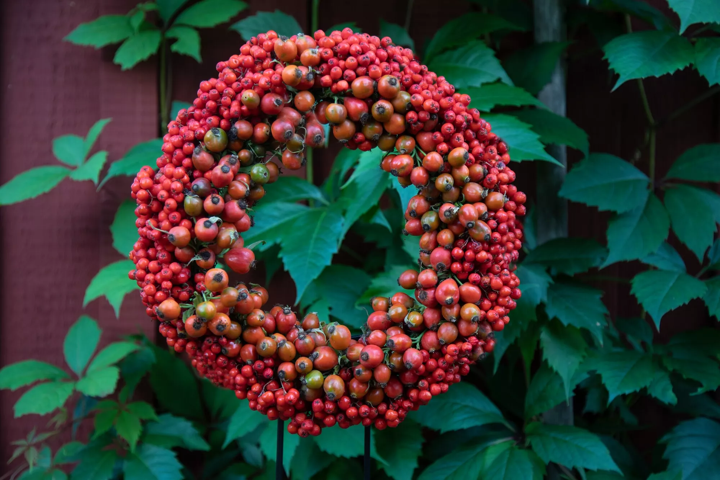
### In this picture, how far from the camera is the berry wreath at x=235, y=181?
The berry wreath at x=235, y=181 sits about 19.1 inches away.

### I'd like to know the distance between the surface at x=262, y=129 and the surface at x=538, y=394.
Roughly 13.9 inches.

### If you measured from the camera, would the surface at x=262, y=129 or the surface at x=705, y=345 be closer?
I'd say the surface at x=262, y=129.

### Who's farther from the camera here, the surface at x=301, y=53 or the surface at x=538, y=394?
I'd go with the surface at x=538, y=394.

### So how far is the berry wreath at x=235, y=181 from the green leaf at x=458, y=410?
Roughly 12.2 inches in a straight line.

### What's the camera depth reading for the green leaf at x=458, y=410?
Maybe 25.9 inches.

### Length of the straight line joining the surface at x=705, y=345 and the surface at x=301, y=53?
approx 17.1 inches

